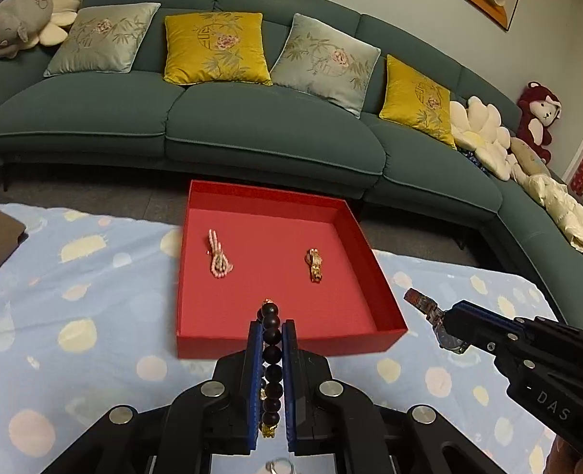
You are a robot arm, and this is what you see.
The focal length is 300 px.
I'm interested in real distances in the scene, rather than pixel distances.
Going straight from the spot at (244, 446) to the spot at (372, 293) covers 33.3 centimetres.
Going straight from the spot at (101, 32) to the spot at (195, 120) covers 68.0 centimetres.
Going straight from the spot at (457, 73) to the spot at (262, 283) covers 179.4 centimetres.
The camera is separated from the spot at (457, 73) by 138.8 centimetres.
